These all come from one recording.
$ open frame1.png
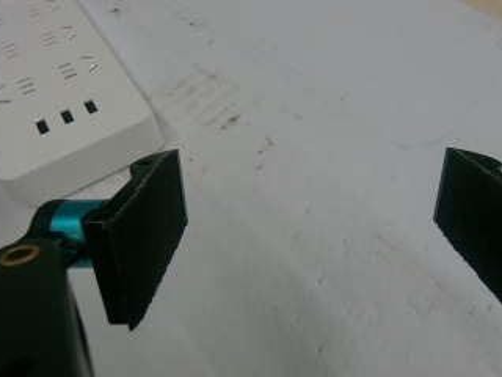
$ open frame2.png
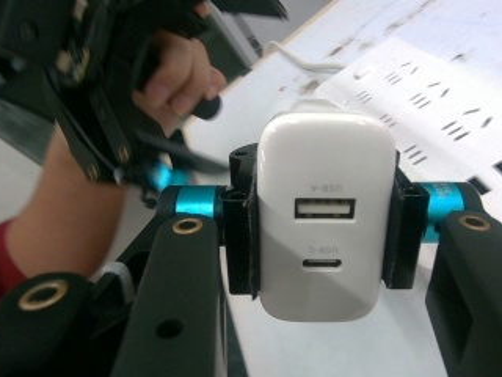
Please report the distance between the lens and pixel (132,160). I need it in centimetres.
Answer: 16.3 cm.
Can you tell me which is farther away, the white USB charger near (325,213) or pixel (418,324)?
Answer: Pixel (418,324).
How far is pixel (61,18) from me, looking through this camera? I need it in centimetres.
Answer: 17.7 cm.
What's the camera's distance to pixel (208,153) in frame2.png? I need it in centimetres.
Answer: 43.5 cm.
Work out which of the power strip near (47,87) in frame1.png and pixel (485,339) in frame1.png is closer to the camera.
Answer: Pixel (485,339) in frame1.png.
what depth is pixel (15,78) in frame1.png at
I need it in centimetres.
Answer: 23.1 cm.
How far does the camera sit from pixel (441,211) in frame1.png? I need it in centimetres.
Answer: 10.5 cm.
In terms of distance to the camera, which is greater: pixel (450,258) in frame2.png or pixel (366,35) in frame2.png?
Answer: Pixel (366,35) in frame2.png.
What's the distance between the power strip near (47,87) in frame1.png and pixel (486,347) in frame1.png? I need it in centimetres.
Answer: 28.5 cm.
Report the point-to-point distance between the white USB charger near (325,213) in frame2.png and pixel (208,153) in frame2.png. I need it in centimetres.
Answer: 35.9 cm.
